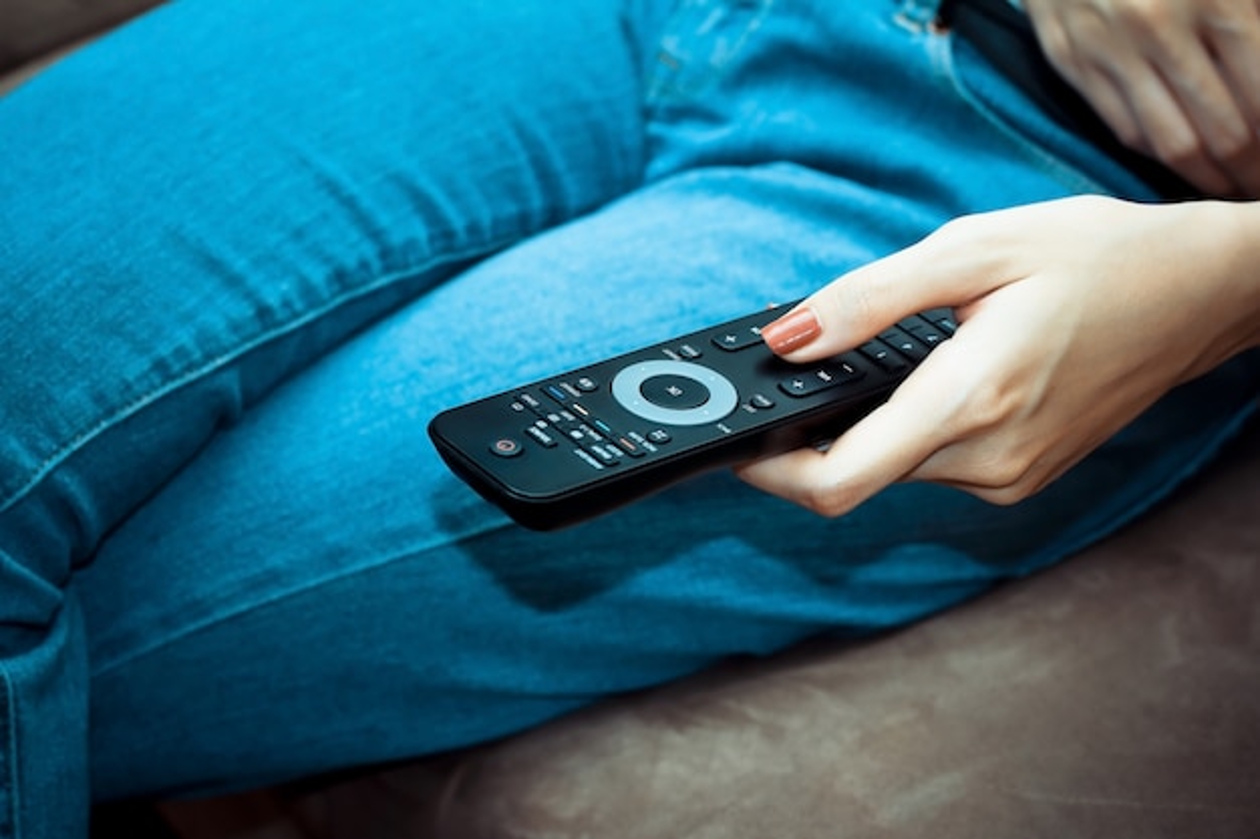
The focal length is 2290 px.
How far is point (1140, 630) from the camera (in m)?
0.740
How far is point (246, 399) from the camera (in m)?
0.719
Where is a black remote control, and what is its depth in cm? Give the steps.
Location: (667, 415)
Opposite edges: (453, 467), (953, 330)
Apparent size = √((953 − 453)² + (467 − 330)²) = 518 px
True size ≈ 14.1 cm
Depth = focal length × true size ÷ apparent size = 2290 × 14.1 ÷ 518 = 62.3 cm
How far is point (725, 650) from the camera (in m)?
0.746
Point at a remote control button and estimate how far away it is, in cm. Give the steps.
Location: (673, 383)
Opposite edges: (612, 385), (737, 399)
Apparent size = √((737 − 612)² + (399 − 385)²) = 126 px
True size ≈ 3.5 cm
Depth = focal length × true size ÷ apparent size = 2290 × 3.5 ÷ 126 = 63.6 cm
